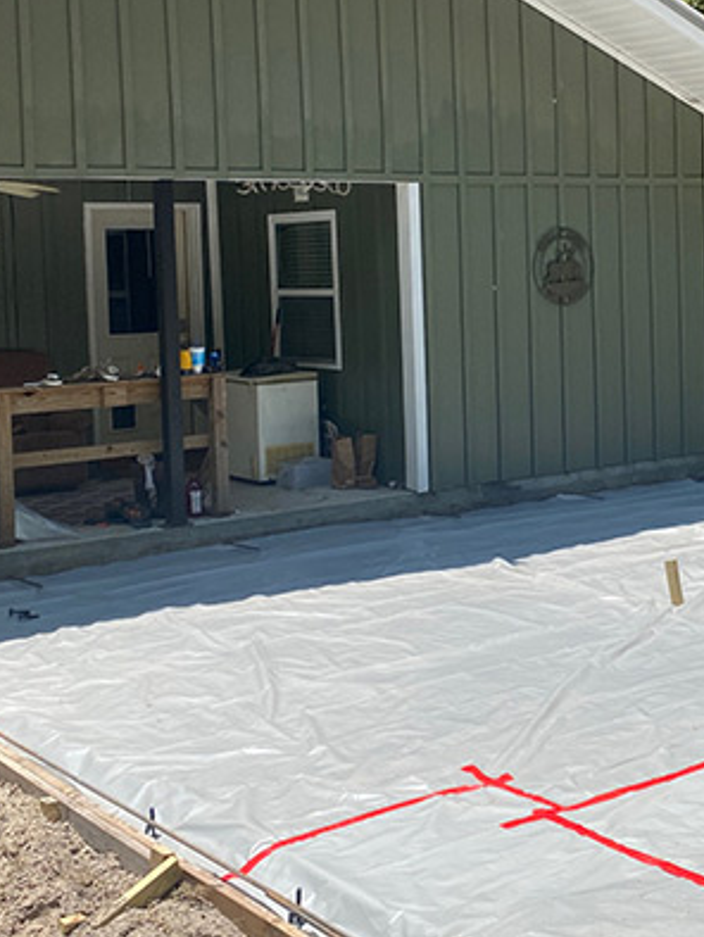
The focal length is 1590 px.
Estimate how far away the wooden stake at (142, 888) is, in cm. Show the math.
Opposite edges: (93, 928), (176, 857)
Real size ≈ 30.9 cm
Size in the image = sqrt((176 - 93)^2 + (928 - 857)^2) = 109 px
Distance from the camera = focal length * real size / size in the image = 1590 * 30.9 / 109 = 450.7 cm
